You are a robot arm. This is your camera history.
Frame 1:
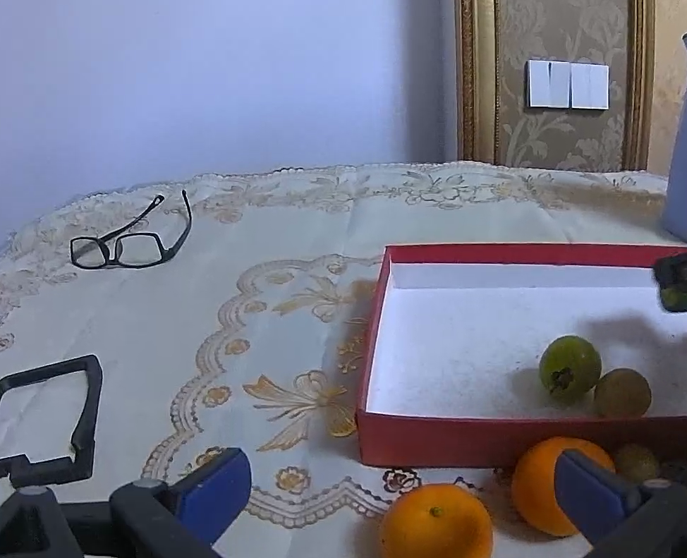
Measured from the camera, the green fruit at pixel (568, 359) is 249 mm away.
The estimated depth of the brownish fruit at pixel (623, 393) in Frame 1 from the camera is 231 mm.
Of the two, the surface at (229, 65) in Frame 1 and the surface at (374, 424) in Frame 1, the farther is the surface at (229, 65) in Frame 1.
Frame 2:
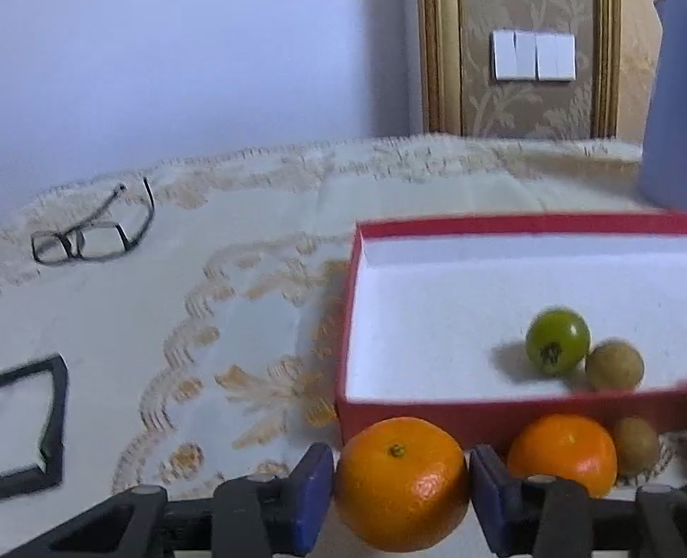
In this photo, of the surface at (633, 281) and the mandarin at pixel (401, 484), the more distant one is the surface at (633, 281).
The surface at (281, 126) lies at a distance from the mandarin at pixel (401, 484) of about 910 mm.
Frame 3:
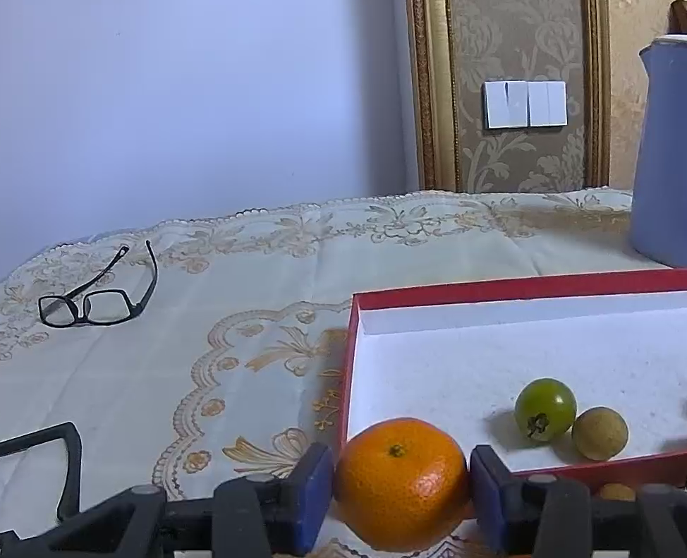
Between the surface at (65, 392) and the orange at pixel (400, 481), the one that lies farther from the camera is the surface at (65, 392).
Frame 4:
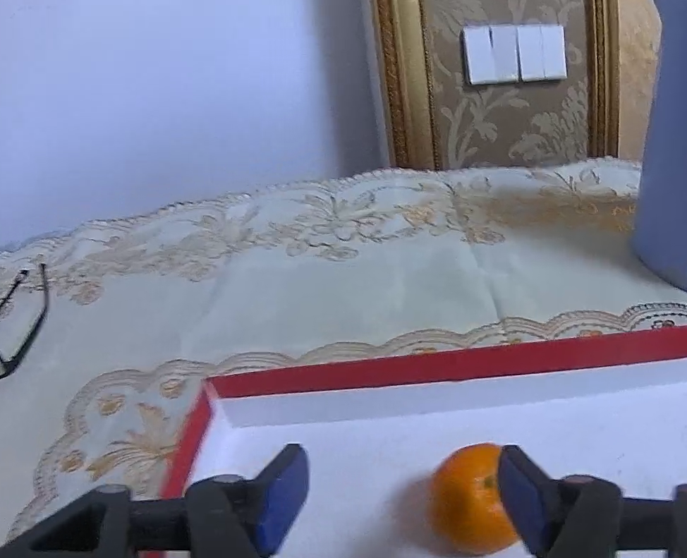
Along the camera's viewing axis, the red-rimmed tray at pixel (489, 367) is 248 mm out.
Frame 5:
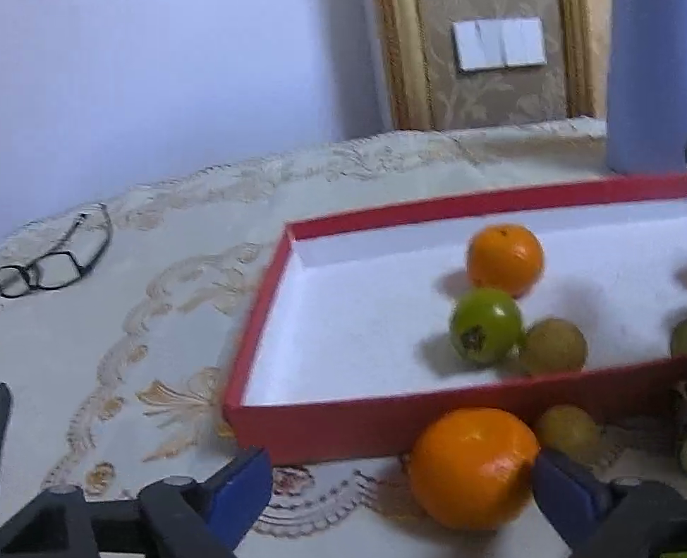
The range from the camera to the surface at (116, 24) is 818 mm.
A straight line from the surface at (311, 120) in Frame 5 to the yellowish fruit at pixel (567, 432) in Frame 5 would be 878 mm long.
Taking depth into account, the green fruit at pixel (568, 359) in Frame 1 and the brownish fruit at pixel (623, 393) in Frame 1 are 34 mm apart.
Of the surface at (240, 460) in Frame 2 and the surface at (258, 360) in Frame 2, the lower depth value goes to the surface at (240, 460) in Frame 2.
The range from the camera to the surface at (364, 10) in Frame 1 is 887 mm.
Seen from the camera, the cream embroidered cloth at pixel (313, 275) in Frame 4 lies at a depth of 406 mm.
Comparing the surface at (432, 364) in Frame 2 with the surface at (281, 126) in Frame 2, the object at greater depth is the surface at (281, 126) in Frame 2.
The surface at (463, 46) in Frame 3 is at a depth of 858 mm.
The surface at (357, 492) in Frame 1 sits 225 mm from the camera.
